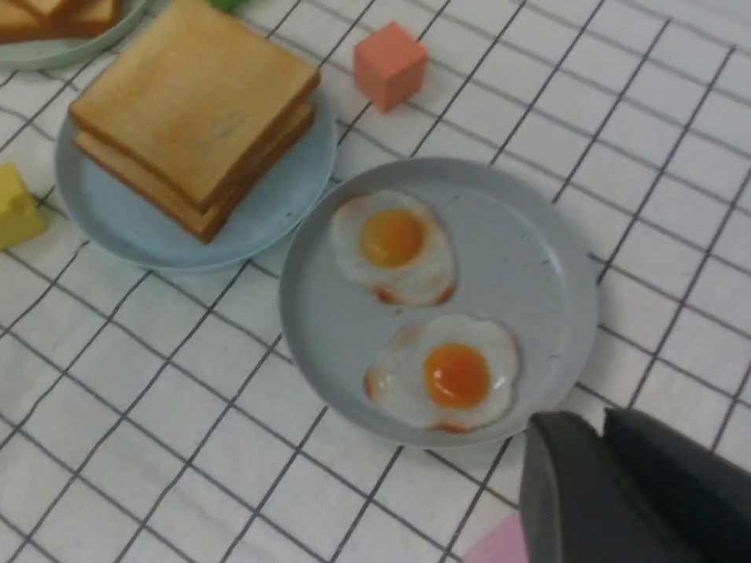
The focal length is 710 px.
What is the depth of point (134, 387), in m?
0.421
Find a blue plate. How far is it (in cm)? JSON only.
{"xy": [131, 229], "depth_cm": 46.6}
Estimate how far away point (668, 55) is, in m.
0.503
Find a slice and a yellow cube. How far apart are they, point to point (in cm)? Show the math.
Slice: pixel (186, 102), depth ≈ 44.7 cm
Yellow cube: pixel (5, 220), depth ≈ 44.3 cm
Offset across the image ≈ 13.4 cm
Depth offset = 44.7 - 44.3 = 0.4 cm
Straight-line distance = √(offset across the image² + depth offset²) = √(13.4² + 0.4²) = 13.4 cm
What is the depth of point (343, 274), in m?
0.442
